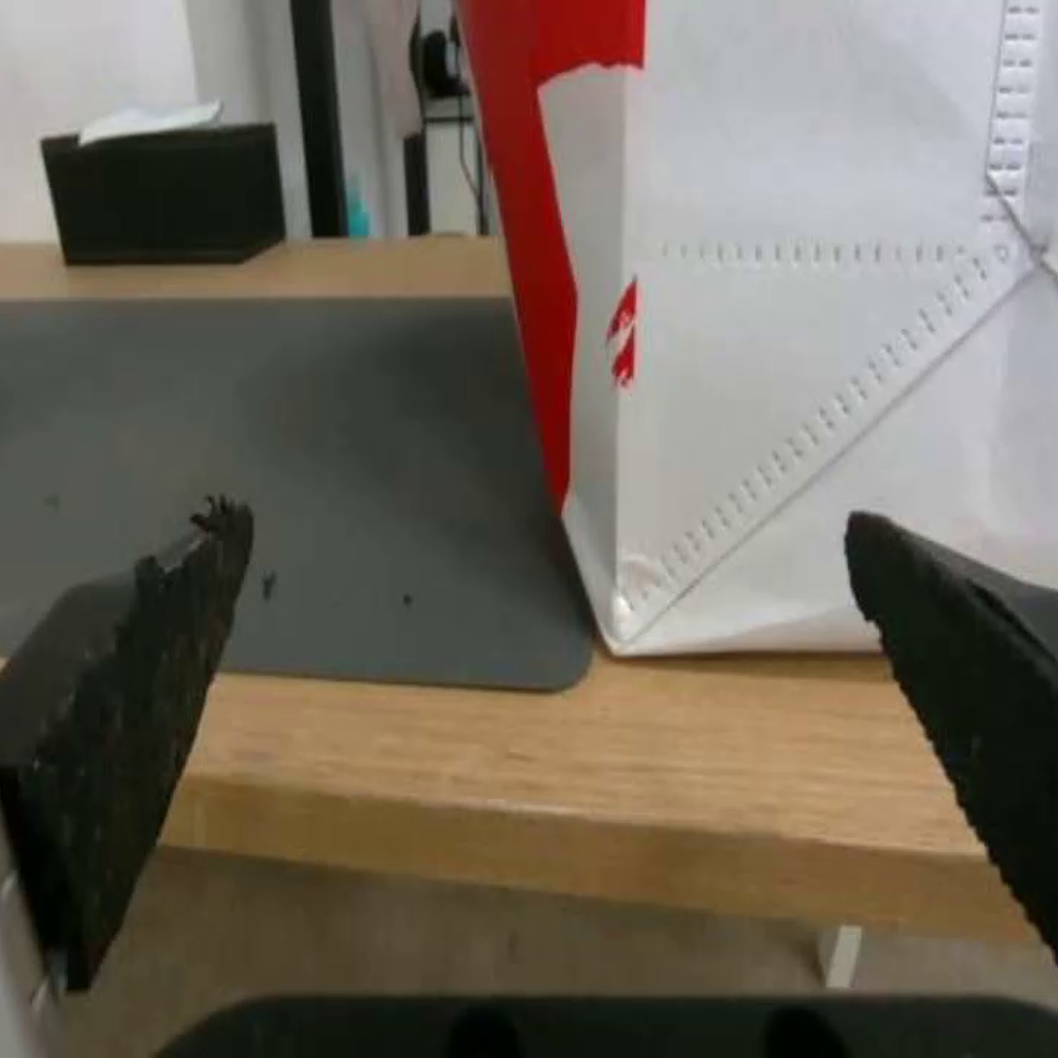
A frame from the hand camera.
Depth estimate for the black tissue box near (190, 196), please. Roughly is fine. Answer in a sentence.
The distance from the camera to the black tissue box near (190, 196) is 71 centimetres.

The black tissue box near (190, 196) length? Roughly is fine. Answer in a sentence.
The estimated length of the black tissue box near (190, 196) is 23 centimetres.

